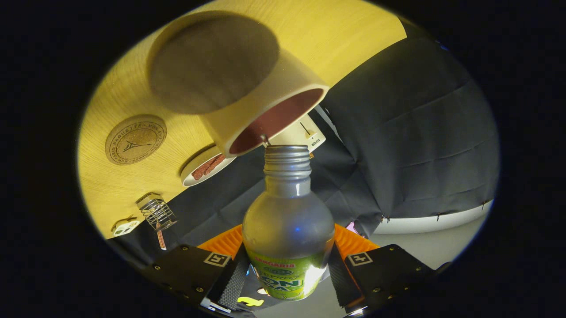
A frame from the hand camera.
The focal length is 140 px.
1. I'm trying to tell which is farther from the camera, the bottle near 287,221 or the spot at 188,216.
Probably the spot at 188,216.
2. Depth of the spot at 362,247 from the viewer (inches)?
The spot at 362,247 sits about 3.1 inches away.
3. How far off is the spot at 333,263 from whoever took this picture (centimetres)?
About 7.8 centimetres from the camera.
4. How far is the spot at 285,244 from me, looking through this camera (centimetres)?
7.2 centimetres or so.
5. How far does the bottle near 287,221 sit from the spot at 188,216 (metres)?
That's roughly 0.682 metres.
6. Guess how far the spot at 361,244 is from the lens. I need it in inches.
Close to 3.3 inches.
